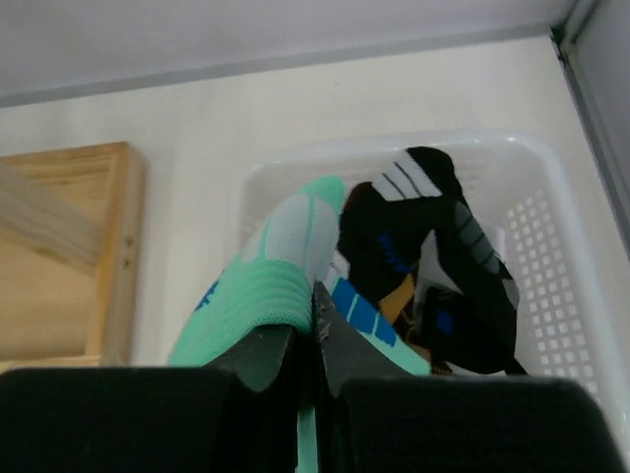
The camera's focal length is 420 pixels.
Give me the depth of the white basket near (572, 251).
29.5 cm
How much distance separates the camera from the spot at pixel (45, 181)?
48.0 cm
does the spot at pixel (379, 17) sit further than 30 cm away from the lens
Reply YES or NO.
YES
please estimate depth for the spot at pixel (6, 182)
29.3 cm
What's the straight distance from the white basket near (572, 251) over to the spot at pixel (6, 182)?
40.7 cm
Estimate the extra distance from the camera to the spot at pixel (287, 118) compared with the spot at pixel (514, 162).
15.4 cm
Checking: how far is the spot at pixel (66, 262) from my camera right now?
36.4 cm
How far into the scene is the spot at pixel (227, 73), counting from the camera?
53.4 cm
